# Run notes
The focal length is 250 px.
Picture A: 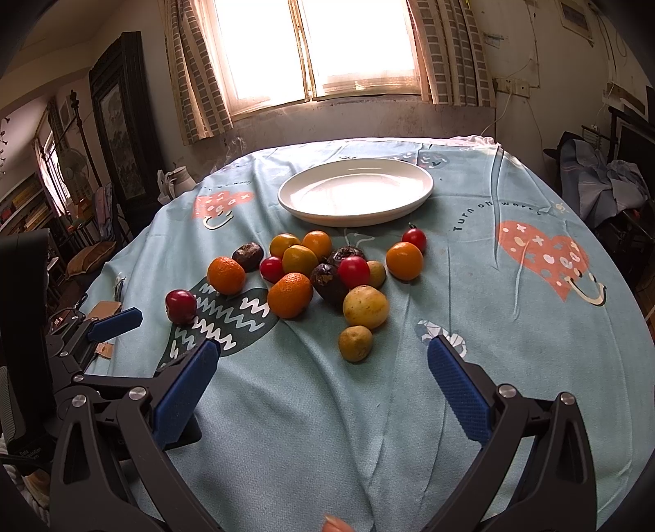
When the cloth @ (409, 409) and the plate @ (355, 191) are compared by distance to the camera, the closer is the cloth.
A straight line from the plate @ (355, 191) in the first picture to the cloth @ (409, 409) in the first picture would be 36.2 cm long.
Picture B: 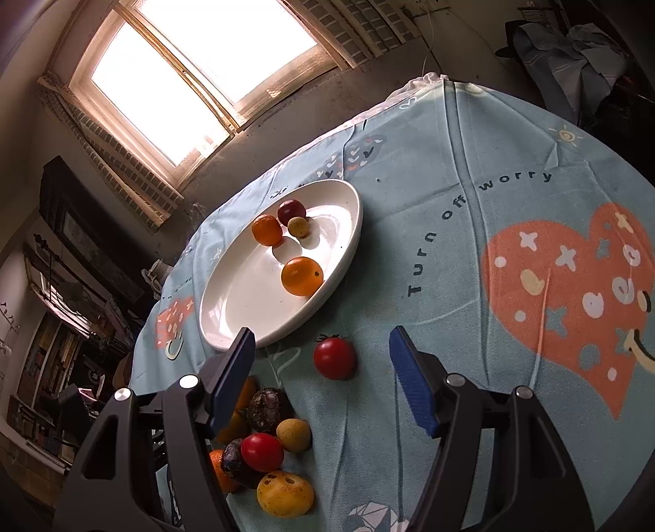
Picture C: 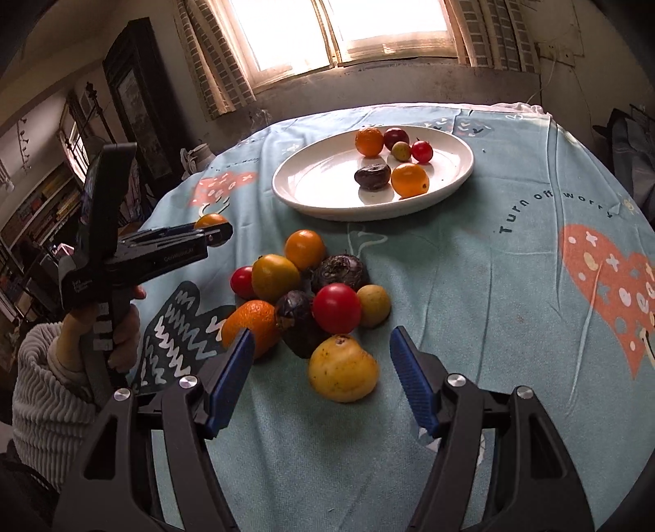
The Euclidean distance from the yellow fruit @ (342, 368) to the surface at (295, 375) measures 4.8 cm.
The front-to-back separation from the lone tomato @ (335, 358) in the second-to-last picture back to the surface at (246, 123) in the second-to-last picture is 77.4 cm.
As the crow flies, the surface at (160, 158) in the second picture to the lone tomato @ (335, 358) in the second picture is 150.4 cm.
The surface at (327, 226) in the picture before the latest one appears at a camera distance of 30.3 cm.
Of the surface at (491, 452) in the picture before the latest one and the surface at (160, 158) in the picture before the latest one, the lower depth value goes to the surface at (491, 452) in the picture before the latest one.
